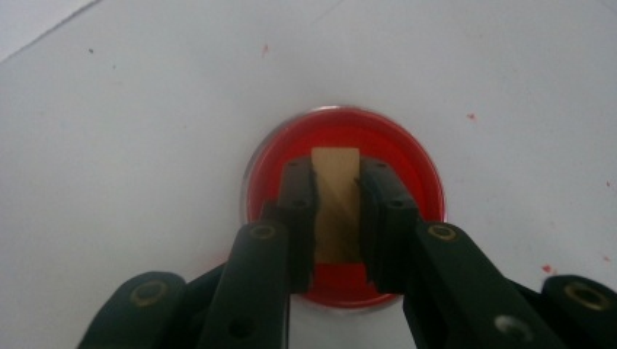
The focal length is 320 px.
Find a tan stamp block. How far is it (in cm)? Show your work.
Position in the image: (335, 198)
Edge pixels: (335, 147), (337, 263)
Apparent size = √((337 - 335)² + (263 - 147)²) = 116 px
Physical size ≈ 3.5 cm
Distance = focal length × physical size / apparent size = 320 × 3.5 / 116 = 9.7 cm
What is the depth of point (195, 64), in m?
0.14
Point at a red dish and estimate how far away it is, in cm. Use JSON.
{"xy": [414, 166], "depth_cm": 12.6}
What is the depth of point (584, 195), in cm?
14.8
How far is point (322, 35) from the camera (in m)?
0.15
